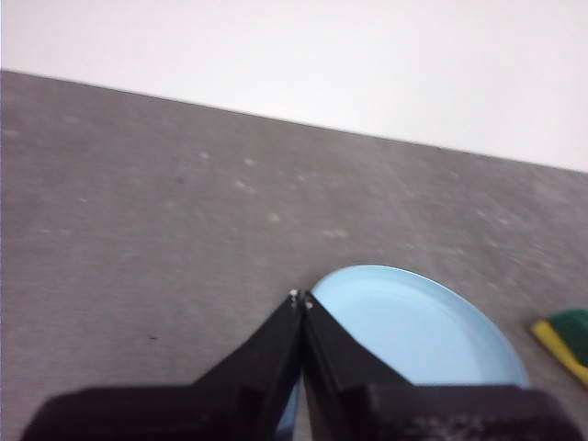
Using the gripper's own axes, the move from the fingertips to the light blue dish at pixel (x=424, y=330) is 0.12m right, 0.17m down and 0.23m forward.
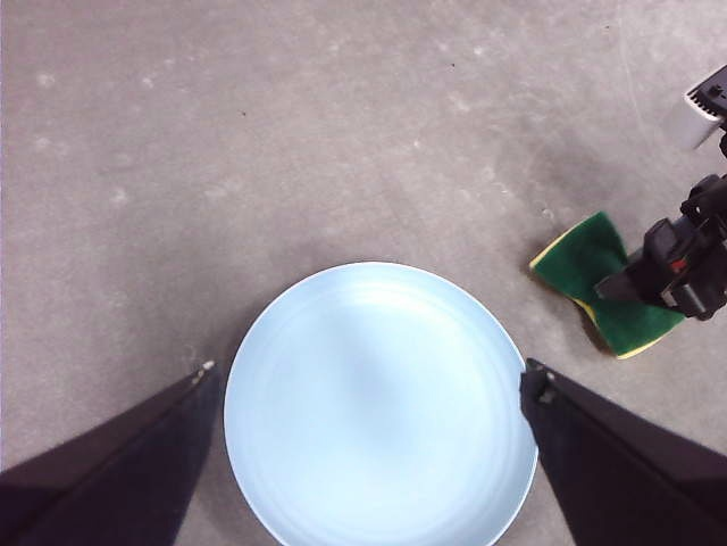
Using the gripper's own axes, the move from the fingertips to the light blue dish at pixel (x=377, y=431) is 0.00m right, 0.15m down and 0.17m forward.
